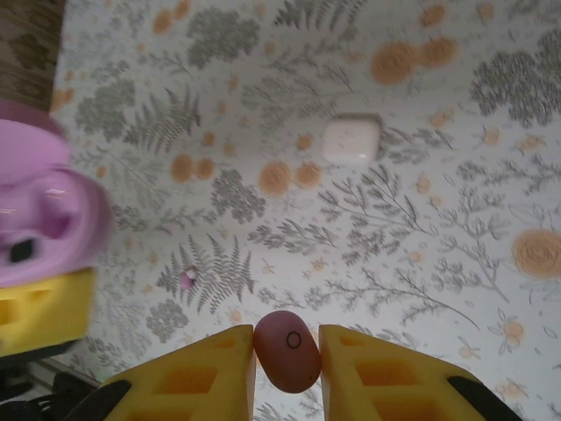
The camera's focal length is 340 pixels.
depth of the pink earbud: 8.5 cm
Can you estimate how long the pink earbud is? 2.1 cm
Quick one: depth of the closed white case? 33.6 cm
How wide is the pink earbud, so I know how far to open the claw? 1.5 cm
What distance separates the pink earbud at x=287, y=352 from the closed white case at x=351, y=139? 27.9 cm
